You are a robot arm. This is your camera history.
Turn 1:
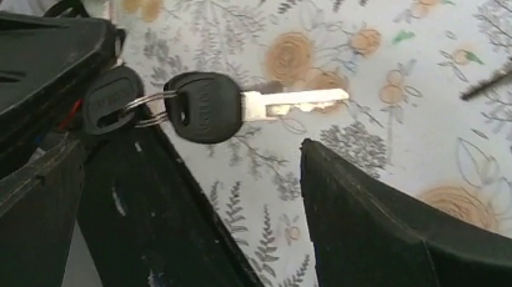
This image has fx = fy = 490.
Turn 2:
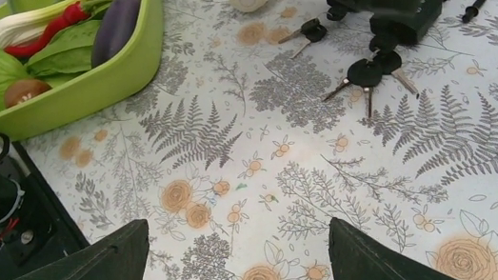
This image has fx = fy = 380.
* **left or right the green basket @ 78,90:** left
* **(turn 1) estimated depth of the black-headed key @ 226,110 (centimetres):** 15
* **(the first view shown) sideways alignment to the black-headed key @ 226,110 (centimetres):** right: 1
